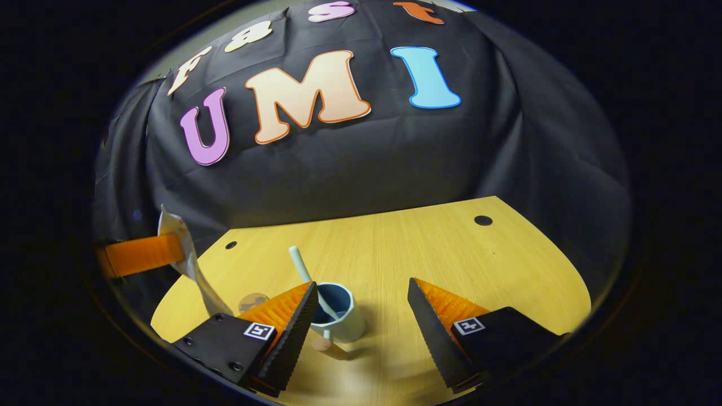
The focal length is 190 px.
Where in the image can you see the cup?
(342,312)

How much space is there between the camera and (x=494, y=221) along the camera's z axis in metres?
0.431

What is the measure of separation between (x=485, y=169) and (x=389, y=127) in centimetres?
38.2

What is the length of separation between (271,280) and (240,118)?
1.897 ft

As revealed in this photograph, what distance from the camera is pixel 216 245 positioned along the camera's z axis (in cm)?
57.4

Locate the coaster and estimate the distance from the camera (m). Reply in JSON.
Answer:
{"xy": [252, 301], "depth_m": 0.298}

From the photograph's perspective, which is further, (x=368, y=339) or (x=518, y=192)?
(x=518, y=192)

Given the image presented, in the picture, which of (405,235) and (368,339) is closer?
(368,339)

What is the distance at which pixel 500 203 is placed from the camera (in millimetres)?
516

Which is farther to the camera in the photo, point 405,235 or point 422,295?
point 405,235

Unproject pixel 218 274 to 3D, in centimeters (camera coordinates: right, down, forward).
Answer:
(-44.5, 23.7, 39.2)

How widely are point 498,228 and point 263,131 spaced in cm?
77.4

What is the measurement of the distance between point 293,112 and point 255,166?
0.240 meters

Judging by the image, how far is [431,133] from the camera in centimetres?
47.6

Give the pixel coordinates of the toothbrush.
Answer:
[307,276]

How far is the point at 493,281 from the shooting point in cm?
25.5

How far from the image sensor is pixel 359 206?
610mm

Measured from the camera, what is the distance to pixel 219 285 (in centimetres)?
34.6

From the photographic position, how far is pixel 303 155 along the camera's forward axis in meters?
0.517

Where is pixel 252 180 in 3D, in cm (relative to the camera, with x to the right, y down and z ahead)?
(-38.5, -10.7, 55.2)
